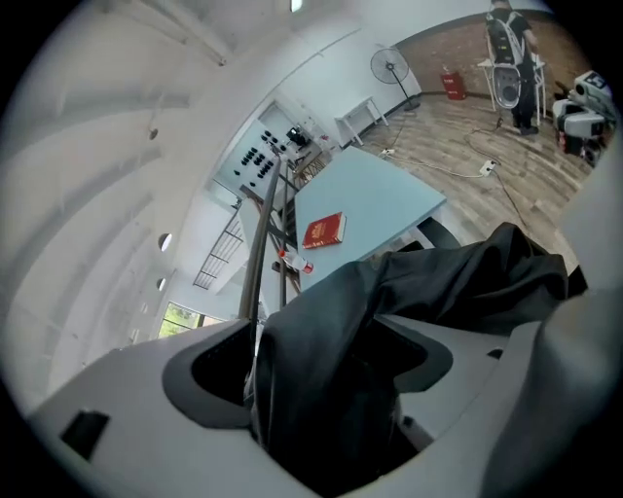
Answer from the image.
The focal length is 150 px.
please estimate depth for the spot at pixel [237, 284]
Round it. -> 8.1 m.
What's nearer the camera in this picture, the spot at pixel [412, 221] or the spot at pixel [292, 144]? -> The spot at pixel [412, 221].
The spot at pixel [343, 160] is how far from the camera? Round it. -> 1.2 m.
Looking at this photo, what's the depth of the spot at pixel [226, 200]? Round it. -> 5.0 m.
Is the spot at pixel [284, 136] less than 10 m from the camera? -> Yep.
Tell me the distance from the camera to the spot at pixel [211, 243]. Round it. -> 4.8 m.
